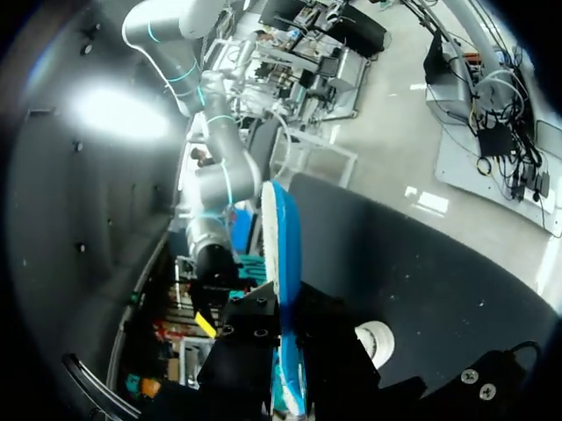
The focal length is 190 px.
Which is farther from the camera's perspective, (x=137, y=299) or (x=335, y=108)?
(x=137, y=299)

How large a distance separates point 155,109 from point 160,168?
1.755m

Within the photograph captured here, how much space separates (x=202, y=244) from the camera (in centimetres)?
34.7

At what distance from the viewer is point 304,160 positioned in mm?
2280

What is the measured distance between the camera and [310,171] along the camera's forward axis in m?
2.163

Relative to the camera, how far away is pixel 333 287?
0.371 metres

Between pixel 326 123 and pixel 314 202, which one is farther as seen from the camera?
pixel 326 123

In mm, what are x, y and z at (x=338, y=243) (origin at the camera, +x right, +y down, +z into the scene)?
(113, 60, 387)

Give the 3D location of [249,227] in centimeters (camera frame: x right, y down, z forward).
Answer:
(-30.2, 10.2, 153.1)

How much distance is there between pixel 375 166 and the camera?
4.037 ft

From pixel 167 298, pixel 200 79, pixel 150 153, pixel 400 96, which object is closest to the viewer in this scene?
pixel 200 79

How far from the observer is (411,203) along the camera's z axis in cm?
90.5

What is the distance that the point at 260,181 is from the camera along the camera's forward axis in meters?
0.401

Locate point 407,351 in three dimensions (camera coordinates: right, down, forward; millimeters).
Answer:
(176, 196, 169)

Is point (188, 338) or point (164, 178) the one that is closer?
point (188, 338)

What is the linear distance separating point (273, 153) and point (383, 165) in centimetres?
77.7

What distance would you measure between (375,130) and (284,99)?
221.7 cm

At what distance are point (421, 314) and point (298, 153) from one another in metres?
2.306

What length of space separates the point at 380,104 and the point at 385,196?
0.777 metres

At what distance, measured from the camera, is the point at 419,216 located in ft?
2.760

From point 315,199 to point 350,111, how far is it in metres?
1.404

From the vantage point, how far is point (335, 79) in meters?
1.340

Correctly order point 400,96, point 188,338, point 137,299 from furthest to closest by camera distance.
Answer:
1. point 137,299
2. point 188,338
3. point 400,96
